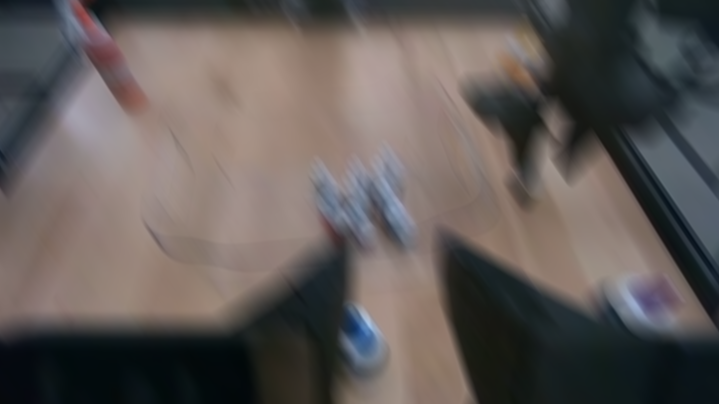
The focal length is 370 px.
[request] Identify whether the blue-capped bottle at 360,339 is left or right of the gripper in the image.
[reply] Left for the blue-capped bottle at 360,339.
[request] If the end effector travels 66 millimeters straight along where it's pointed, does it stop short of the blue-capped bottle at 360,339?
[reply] Yes
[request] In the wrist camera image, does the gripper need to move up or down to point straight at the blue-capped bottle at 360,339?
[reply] Down, in the camera frame.
